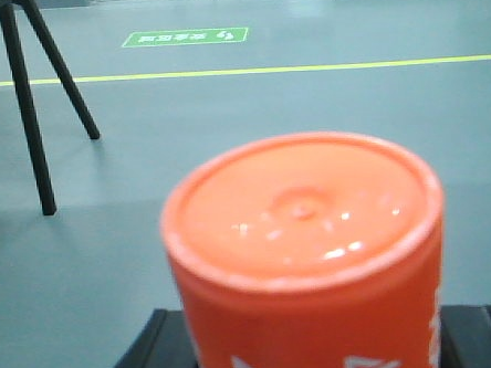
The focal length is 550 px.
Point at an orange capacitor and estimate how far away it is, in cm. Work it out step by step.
Location: (302, 238)
Edges: (184, 305), (437, 305)
Apparent span = 437 - 184 = 253 px
Actual span ~ 3.8 cm
Distance = focal length * actual span / apparent span = 550 * 3.8 / 253 = 8.3 cm
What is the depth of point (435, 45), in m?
3.09
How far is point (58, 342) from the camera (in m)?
1.43
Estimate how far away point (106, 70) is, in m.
3.06
